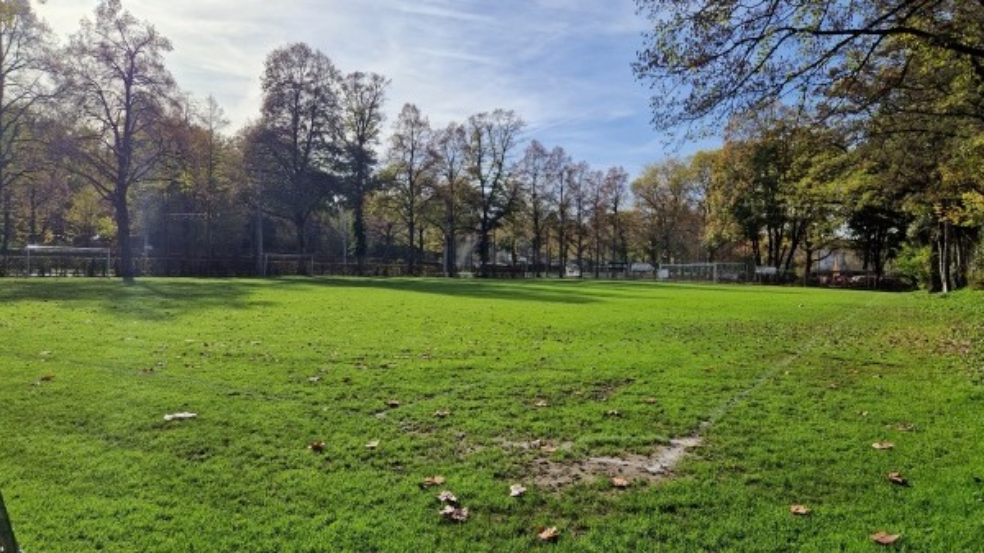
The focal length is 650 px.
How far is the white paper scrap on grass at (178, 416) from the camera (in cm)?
621.1
